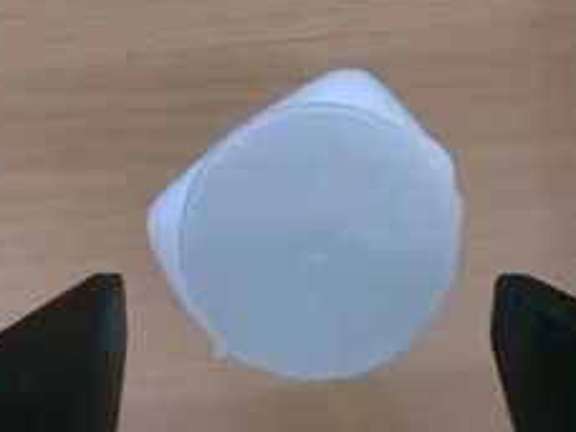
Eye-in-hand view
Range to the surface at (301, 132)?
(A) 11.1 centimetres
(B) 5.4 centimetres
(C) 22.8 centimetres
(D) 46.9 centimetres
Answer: A
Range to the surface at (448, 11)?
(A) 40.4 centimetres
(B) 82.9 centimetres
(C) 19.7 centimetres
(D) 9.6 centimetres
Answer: C
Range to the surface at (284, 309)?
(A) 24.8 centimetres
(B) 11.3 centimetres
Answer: B
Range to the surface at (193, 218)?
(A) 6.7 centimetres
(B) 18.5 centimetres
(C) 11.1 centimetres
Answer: C
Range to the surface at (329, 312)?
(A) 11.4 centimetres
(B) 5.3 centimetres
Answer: A
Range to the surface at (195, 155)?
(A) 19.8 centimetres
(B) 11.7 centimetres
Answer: A
